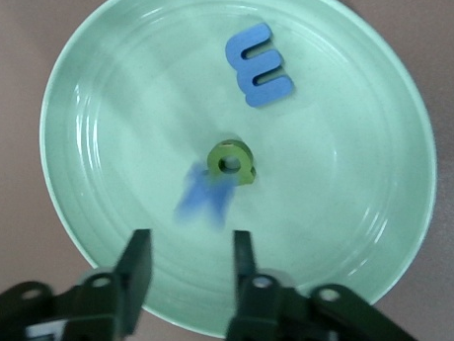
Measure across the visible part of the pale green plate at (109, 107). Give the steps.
Physical size ≈ 19.6 cm
Edges: (48, 188), (422, 103)
Apparent size = √((422 − 48)² + (188 − 103)²) = 384 px
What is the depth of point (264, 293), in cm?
11.2
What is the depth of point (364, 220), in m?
0.197
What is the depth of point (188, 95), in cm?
20.6
